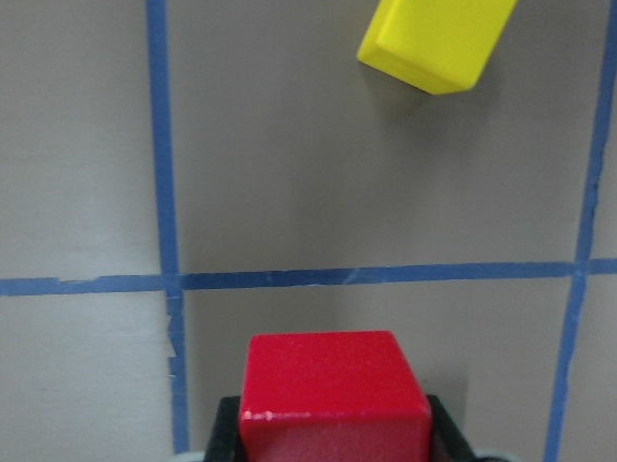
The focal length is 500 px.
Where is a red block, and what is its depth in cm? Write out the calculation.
Position in the image: (334, 426)
Opposite edges: (240, 415), (430, 415)
Size in the image = 430 − 240 = 190 px
Physical size ≈ 4.9 cm
Distance from the camera = focal length × physical size / size in the image = 500 × 4.9 / 190 = 12.9 cm
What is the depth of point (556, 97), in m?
0.273
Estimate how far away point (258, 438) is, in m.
0.128
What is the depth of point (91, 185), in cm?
27.0
